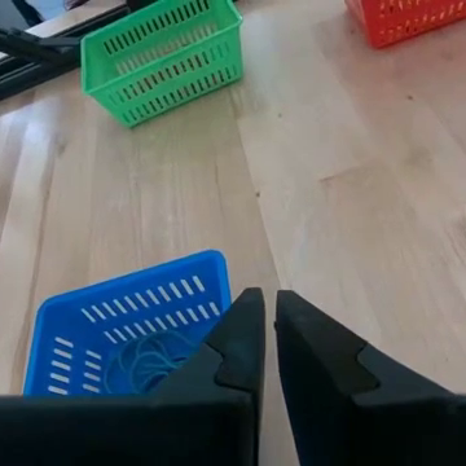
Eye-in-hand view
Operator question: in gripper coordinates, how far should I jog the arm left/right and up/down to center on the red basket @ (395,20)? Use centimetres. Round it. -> 12 to the right, then 10 up
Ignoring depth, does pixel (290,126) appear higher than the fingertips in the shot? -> yes
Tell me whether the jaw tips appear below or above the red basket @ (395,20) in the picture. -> below
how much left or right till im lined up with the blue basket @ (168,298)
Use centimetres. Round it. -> 5 to the left
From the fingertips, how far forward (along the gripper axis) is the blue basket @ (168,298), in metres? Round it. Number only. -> 0.12
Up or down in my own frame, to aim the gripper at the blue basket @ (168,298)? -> down
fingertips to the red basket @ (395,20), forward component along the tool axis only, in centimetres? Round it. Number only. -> 28
